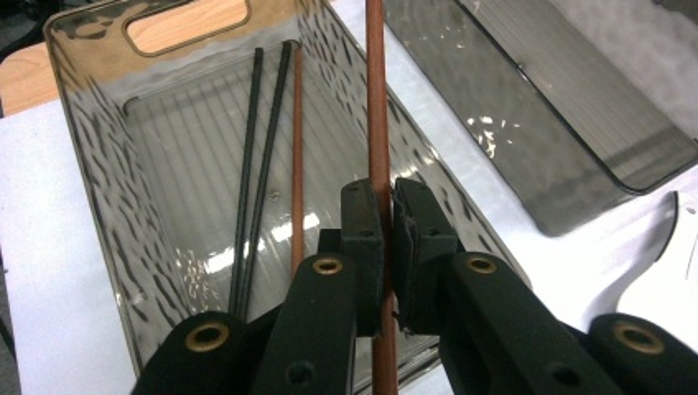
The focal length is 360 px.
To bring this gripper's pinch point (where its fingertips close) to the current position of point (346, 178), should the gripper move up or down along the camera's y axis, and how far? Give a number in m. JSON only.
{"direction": "up", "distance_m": 0.021}

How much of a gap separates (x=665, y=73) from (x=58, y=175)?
1.479 ft

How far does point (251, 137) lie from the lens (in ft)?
0.842

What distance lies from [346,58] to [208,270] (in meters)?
0.158

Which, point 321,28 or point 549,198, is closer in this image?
point 549,198

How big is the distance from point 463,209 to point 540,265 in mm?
98

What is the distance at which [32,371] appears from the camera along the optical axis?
203 millimetres

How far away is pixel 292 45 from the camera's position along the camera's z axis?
29.6 cm

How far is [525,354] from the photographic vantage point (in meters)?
0.050

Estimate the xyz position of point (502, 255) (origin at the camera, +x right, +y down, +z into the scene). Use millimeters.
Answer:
(67, 25, 156)

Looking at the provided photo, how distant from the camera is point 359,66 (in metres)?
0.207

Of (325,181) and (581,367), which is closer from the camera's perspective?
(581,367)

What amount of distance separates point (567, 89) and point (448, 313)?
28.3 cm

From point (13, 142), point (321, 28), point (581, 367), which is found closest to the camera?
point (581, 367)

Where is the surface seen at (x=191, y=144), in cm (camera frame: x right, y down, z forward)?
(-11.5, -4.0, 26.0)

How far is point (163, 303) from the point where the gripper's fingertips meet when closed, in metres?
0.135

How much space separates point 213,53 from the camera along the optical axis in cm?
27.7

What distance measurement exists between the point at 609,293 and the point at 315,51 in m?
0.261

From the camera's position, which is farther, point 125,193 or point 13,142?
point 13,142

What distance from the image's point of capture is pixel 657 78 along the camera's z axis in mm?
272

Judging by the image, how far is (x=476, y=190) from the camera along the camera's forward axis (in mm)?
250

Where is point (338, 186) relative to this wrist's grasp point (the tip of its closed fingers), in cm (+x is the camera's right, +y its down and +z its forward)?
(-1.7, -1.5, 13.4)

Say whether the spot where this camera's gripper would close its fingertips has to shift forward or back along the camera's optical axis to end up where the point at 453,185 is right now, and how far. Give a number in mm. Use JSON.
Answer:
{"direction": "forward", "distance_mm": 55}

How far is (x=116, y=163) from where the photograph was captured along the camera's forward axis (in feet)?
0.683

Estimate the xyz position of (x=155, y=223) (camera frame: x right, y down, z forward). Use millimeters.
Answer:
(-123, 16, 227)

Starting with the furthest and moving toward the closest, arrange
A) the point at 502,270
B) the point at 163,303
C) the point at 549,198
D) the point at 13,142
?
the point at 13,142 → the point at 549,198 → the point at 163,303 → the point at 502,270

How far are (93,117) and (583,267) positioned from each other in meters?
0.315
